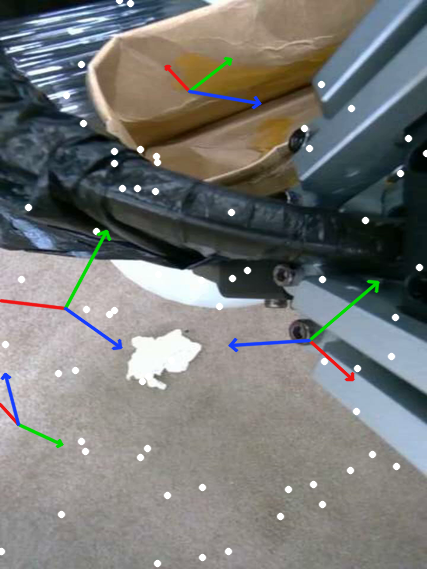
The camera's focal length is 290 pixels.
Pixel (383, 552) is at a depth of 34.7 centimetres.
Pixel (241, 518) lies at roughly 39.4 centimetres from the camera.
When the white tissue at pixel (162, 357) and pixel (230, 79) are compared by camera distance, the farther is the white tissue at pixel (162, 357).
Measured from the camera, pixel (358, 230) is 7.8 centimetres away.
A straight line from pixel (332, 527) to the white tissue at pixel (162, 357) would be 29.9 centimetres long.
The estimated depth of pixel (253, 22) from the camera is 11.0 centimetres.
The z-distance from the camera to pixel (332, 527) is 36.8 centimetres.
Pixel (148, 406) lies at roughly 49.6 centimetres from the camera.
